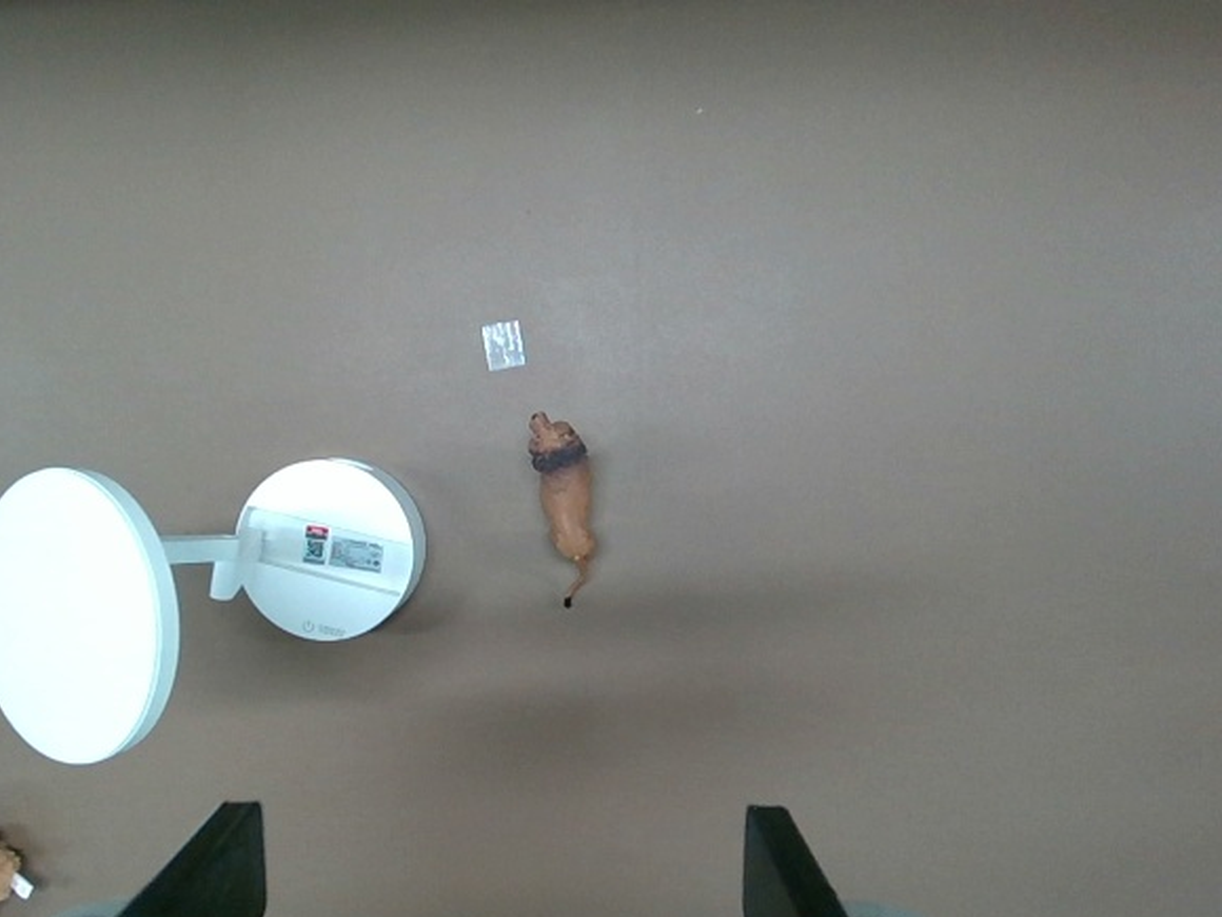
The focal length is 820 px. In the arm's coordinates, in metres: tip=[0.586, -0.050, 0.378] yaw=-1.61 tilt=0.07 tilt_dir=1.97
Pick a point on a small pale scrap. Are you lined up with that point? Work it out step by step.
Small pale scrap: pixel (504, 346)
Going straight down, the gripper lands at: (576, 545)
Gap right in the picture ≈ -0.047 m
Gap up in the picture ≈ 0.130 m
Picture right, in the arm's axes = (cos(yaw), sin(yaw)) = (cos(-1.61), sin(-1.61)) = (-0.039, -0.999)
Picture up, in the arm's axes = (-sin(yaw), cos(yaw)) = (0.999, -0.039)
Move = gap right × picture right + gap up × picture up = -0.047 × (-0.039, -0.999) + 0.130 × (0.999, -0.039) = (0.132, 0.042) m
Goal = tip + move = (0.586, -0.050) + (0.132, 0.042) = (0.718, -0.008) m
Distance to move = √(0.132² + 0.042²) = 0.139 m
Lined up (within 0.02 m)? 0.139 ≥ 0.02, so no
